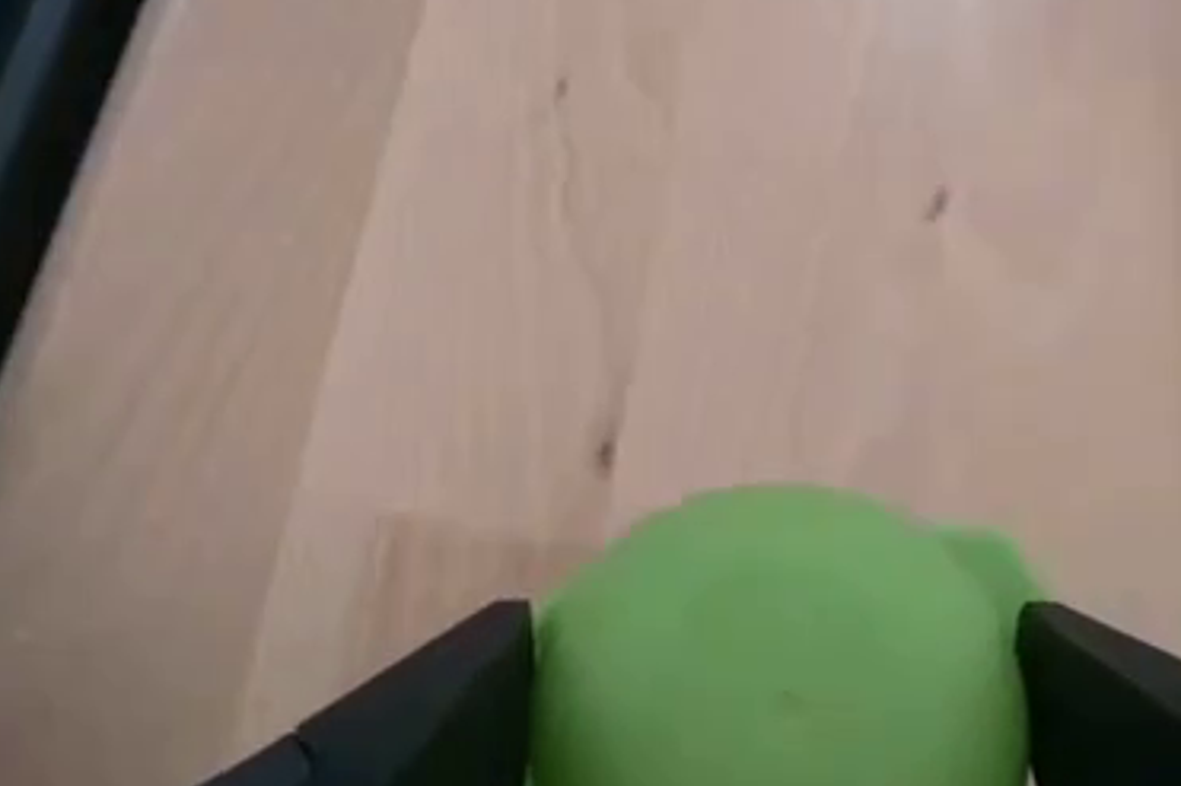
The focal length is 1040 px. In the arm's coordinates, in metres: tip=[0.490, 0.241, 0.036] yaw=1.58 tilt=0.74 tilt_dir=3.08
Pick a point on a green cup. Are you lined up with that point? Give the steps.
Green cup: pixel (775, 733)
Going straight down, the gripper lands at: (774, 670)
Error right in the image ≈ -0.002 m
Error up in the image ≈ -0.008 m
Image right, in the arm's axes = (cos(yaw), sin(yaw)) = (cos(1.58), sin(1.58)) = (-0.009, 1.000)
Image up, in the arm's axes = (-sin(yaw), cos(yaw)) = (-1.000, -0.009)
Move = error right · image right + error up · image up = -0.002 · (-0.009, 1.000) + (-0.008) · (-1.000, -0.009) = (0.008, -0.002) m
New position = tip + move = (0.490, 0.241) + (0.008, -0.002) = (0.498, 0.239) m
Length of the move = √(0.008² + (-0.002)²) = 0.008 m
Lined up (within 0.02 m)? 0.008 < 0.02, so yes
